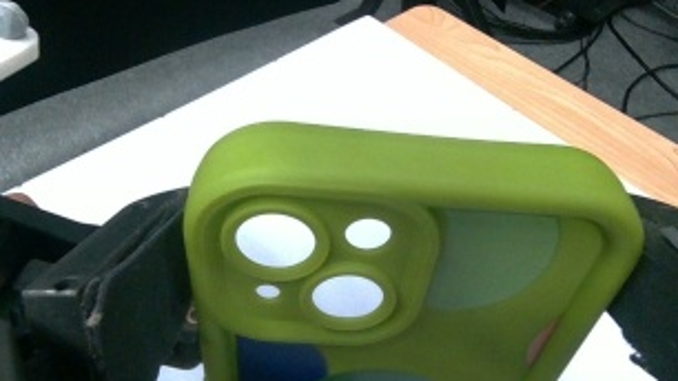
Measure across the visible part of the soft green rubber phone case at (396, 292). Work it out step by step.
Physical span ≈ 6.7 cm
Edge pixels: (193, 275), (602, 311)
Span in pixels = sqrt((602 - 193)^2 + (311 - 275)^2) = 411 px
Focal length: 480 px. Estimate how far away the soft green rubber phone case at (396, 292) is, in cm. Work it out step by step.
Depth = focal length * physical span / span in pixels = 480 * 6.7 / 411 = 7.8 cm
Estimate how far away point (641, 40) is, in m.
1.54
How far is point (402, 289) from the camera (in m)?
0.09
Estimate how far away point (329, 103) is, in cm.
44.3
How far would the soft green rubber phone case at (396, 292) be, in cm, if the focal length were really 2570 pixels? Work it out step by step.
Depth = focal length * physical span / span in pixels = 2570 * 6.7 / 411 = 41.9 cm
